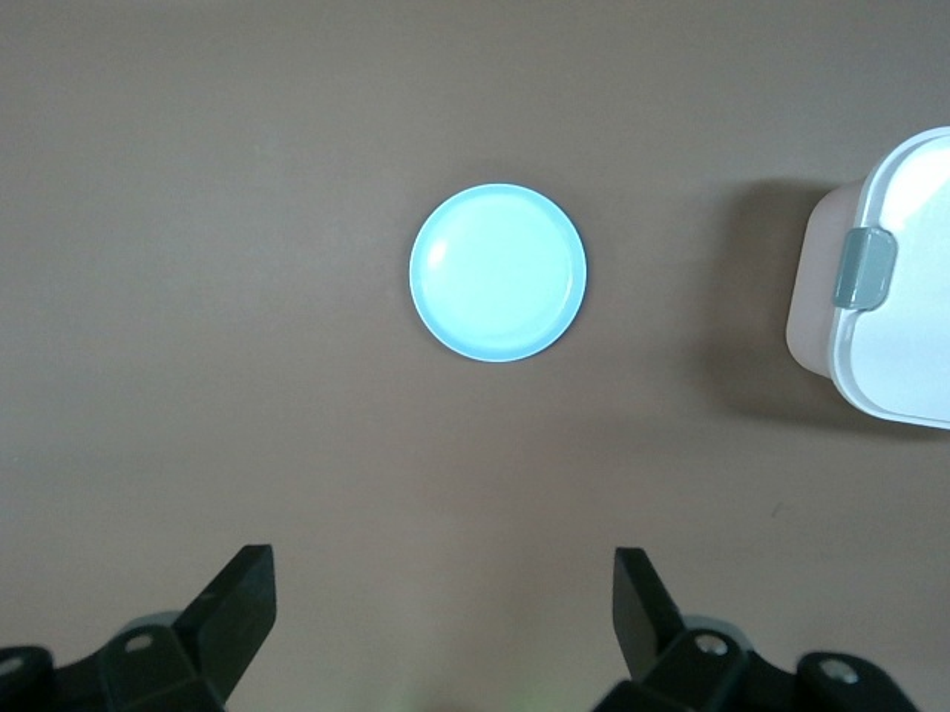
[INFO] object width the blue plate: 7.4 inches
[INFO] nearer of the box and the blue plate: The box
